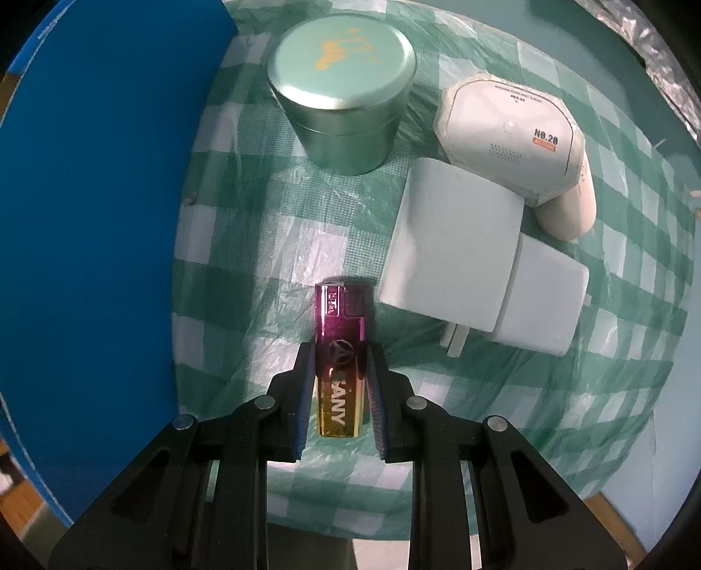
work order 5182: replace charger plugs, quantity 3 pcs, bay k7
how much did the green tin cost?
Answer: can't tell from the photo
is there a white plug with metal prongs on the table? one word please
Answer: yes
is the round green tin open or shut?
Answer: the round green tin is shut, with its lid on.
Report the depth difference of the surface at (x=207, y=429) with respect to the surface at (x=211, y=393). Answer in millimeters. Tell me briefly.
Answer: Estimated -73 mm.
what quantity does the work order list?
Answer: 3 pcs
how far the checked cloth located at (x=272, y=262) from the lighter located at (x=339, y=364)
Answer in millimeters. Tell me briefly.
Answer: Somewhere around 61 mm.
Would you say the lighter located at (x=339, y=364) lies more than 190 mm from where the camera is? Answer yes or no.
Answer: no
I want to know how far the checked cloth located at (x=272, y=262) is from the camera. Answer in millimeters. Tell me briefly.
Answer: 135 mm or so.
